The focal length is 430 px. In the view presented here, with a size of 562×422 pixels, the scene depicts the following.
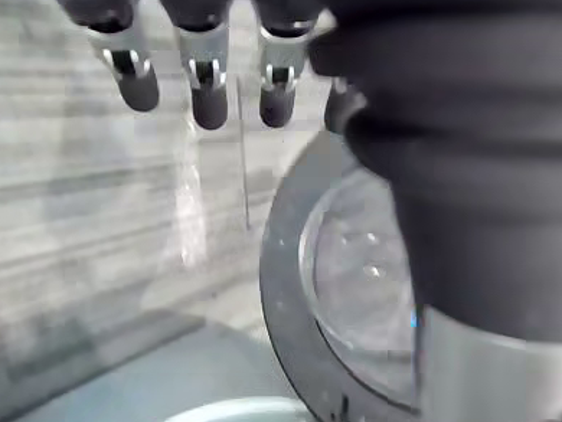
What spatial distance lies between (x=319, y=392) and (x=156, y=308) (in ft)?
1.11

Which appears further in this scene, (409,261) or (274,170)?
(274,170)

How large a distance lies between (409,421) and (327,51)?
545 millimetres

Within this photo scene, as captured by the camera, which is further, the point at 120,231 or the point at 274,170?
the point at 274,170

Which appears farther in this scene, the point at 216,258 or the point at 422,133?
the point at 216,258

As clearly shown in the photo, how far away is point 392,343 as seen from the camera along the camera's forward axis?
53.0 cm

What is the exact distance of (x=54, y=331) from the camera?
0.65 metres

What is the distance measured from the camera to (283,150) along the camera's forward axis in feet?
3.13

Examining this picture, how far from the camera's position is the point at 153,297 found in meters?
0.77

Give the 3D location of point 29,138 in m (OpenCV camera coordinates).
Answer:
(-0.347, -0.100, 0.580)

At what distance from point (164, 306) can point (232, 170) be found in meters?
0.28

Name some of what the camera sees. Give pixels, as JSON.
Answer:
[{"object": "open door", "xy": [366, 281]}]

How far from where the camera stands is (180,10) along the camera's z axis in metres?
0.11

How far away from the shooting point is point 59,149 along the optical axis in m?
0.61

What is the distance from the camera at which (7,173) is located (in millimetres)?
570

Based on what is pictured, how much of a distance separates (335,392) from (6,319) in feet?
1.50

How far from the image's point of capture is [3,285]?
591 mm

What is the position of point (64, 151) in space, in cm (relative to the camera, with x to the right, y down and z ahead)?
(-31.7, -8.8, 61.8)
